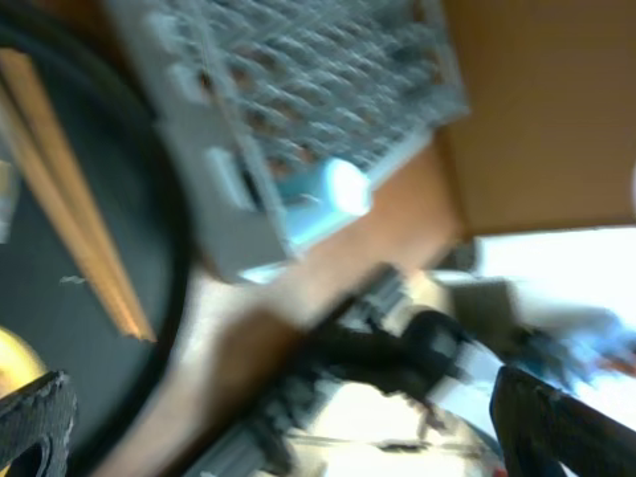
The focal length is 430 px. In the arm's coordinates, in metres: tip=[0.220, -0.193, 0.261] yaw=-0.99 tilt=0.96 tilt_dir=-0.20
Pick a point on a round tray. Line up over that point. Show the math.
Round tray: at (25, 292)
Spot straight below the gripper: (5, 337)
Error right in the picture ~ 0.018 m
Error up in the picture ~ 0.029 m
Picture right, in the arm's axes = (cos(yaw), sin(yaw)) = (cos(-0.99), sin(-0.99)) = (0.549, -0.836)
Picture up, in the arm's axes = (-sin(yaw), cos(yaw)) = (0.836, 0.549)
Move = error right * picture right + error up * picture up = 0.018 * (0.549, -0.836) + 0.029 * (0.836, 0.549) = (0.034, 0.001) m
New position = tip + move = (0.220, -0.193) + (0.034, 0.001) = (0.254, -0.192) m
Distance to move = sqrt(0.034**2 + 0.001**2) = 0.034 m
Lined up before the move (within 0.02 m)? 0.034 >= 0.02, so no
